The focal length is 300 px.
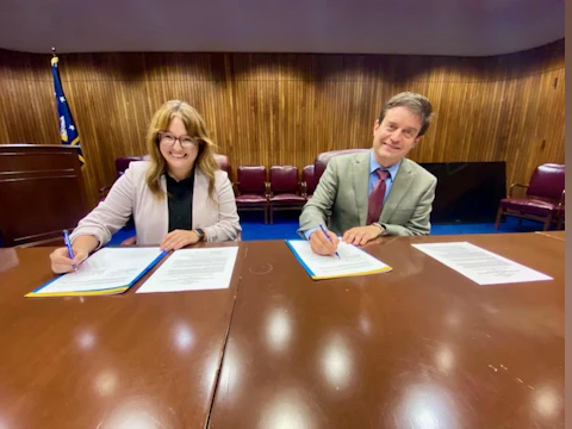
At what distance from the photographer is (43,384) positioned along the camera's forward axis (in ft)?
1.40

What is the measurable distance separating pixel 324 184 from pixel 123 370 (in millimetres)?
1345

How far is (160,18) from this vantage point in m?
3.46

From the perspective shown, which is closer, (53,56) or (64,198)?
(64,198)

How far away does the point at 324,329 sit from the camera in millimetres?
564

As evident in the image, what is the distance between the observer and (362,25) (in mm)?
3684

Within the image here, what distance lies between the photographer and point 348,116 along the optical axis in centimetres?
488

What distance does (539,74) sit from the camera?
176 inches

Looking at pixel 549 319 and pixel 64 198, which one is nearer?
pixel 549 319

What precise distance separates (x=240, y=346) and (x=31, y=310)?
0.48 meters

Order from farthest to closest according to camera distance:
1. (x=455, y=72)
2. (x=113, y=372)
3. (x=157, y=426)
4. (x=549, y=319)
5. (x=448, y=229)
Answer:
(x=455, y=72) → (x=448, y=229) → (x=549, y=319) → (x=113, y=372) → (x=157, y=426)

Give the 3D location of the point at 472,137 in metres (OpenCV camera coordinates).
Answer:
(3.14, -1.30, 5.14)

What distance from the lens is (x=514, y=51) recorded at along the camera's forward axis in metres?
4.68

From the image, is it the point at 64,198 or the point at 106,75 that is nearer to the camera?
the point at 64,198

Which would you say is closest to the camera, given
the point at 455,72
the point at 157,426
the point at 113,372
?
the point at 157,426

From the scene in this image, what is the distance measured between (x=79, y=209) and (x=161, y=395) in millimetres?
2020

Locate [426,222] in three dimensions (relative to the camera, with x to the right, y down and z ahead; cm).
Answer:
(72, 4, 157)

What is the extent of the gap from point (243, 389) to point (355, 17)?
4039 millimetres

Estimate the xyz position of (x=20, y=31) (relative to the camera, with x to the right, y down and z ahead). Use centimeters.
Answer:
(-331, -228, 367)

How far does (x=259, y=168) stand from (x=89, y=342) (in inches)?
167

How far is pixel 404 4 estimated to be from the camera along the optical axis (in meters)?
3.18

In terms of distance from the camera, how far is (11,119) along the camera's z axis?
14.5 feet

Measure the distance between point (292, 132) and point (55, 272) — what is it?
4.33 m
